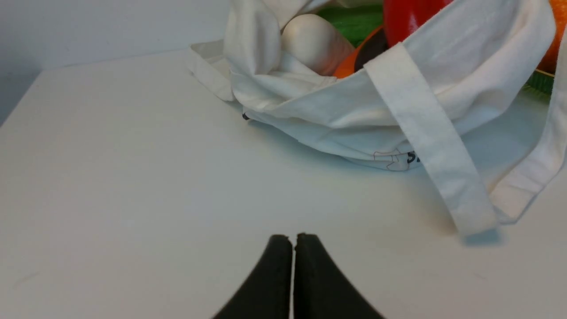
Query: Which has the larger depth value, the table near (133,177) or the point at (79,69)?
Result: Looks like the point at (79,69).
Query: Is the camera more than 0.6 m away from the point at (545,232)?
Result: No
